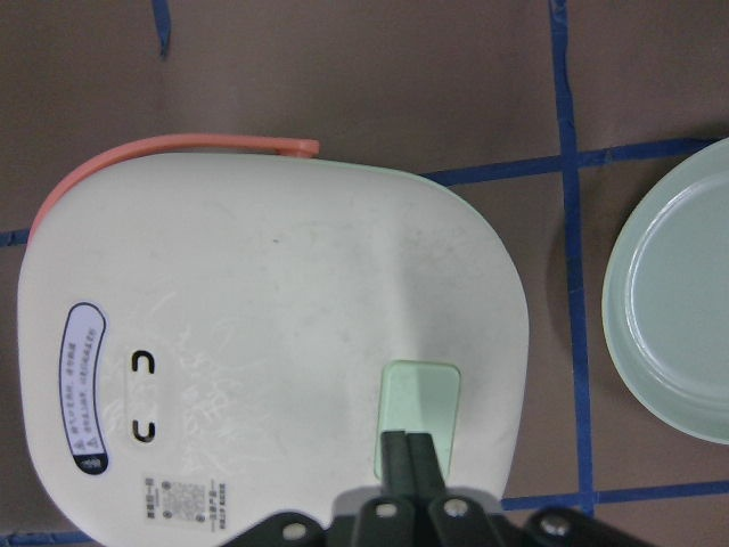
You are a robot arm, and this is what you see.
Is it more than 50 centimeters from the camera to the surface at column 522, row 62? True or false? False
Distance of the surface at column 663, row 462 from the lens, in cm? It's about 36.9 centimeters away.
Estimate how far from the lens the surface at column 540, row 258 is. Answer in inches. It's 13.6 inches away.
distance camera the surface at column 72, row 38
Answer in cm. Roughly 34.0 centimeters from the viewpoint.
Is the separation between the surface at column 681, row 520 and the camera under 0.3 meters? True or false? False
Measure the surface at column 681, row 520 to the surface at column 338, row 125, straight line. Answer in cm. Roughly 36.9 centimeters in a straight line.
